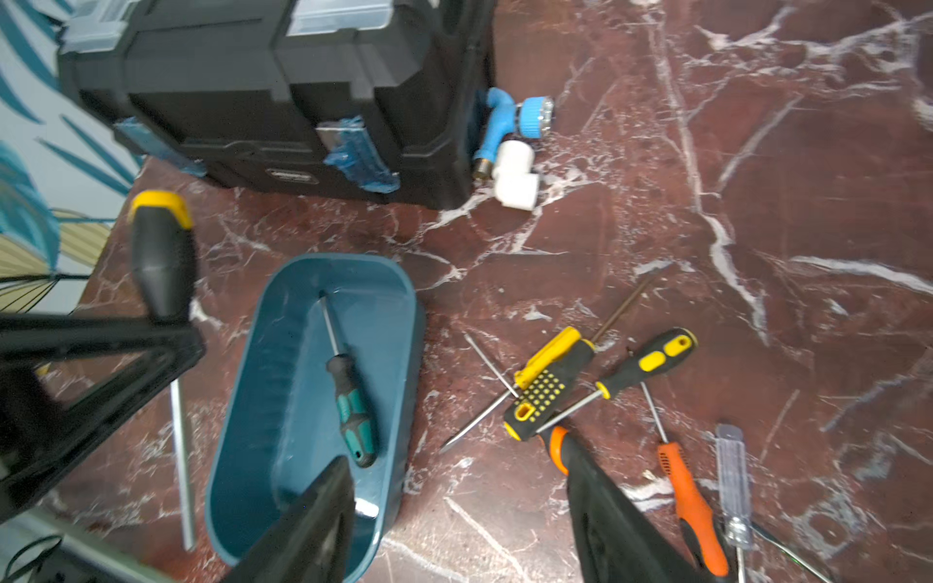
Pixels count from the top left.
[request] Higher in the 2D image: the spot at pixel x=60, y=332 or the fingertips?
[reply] The spot at pixel x=60, y=332.
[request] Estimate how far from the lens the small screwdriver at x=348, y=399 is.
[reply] 12.1 inches.
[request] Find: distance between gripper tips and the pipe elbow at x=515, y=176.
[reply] 11.0 inches.
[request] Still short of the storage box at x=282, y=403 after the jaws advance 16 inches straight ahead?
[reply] No.
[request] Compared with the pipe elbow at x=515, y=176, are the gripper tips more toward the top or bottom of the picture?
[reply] Bottom.
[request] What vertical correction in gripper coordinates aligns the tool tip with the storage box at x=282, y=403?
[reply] Down by 6.5 inches.
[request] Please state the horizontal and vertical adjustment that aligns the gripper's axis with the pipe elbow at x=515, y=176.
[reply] Right by 2.1 inches, then up by 1.3 inches.
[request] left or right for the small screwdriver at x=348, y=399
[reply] Left.
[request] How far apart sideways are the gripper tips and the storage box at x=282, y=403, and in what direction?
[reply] Left by 7.3 inches.
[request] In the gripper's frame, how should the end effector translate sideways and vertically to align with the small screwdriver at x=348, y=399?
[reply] Left by 4.1 inches, then down by 5.4 inches.
